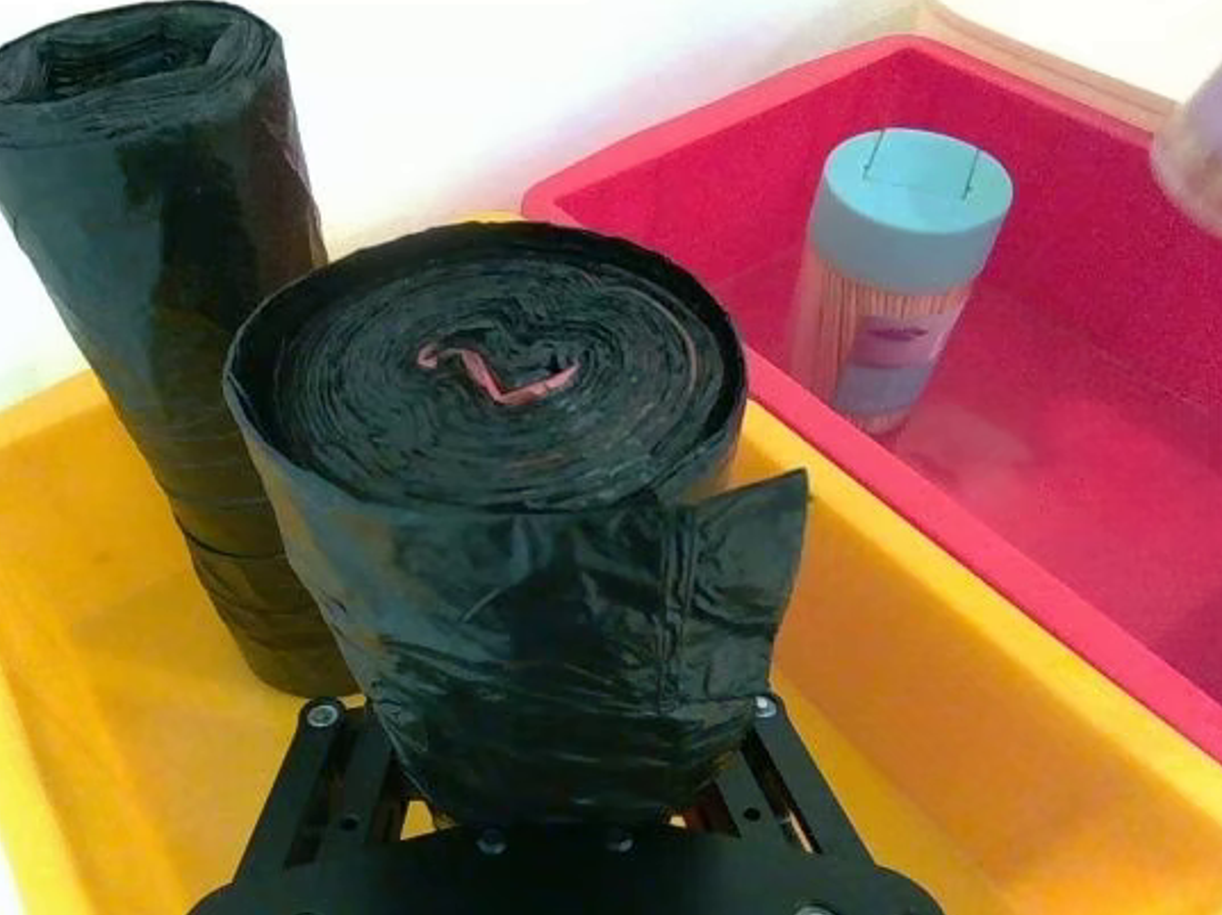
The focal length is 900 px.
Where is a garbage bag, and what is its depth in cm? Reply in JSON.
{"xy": [492, 413], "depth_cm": 8.9}
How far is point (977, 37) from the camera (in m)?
0.312
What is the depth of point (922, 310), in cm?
24.9
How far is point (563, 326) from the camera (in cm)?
9.7
